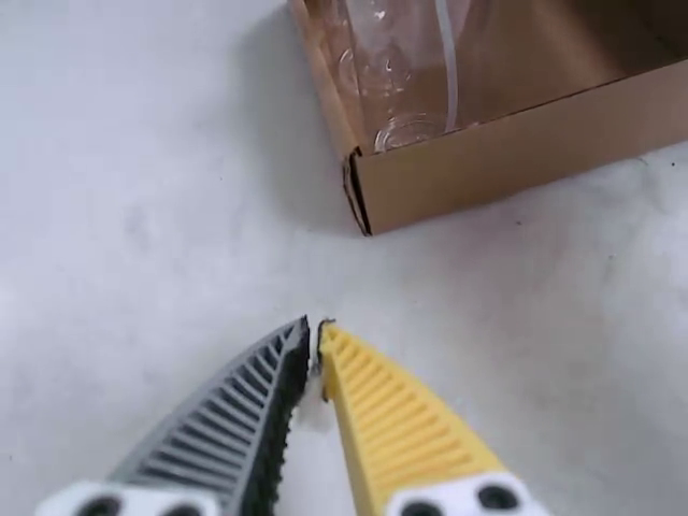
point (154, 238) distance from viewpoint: 20.7 centimetres
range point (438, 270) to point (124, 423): 12.5 centimetres
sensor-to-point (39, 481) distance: 16.6 centimetres
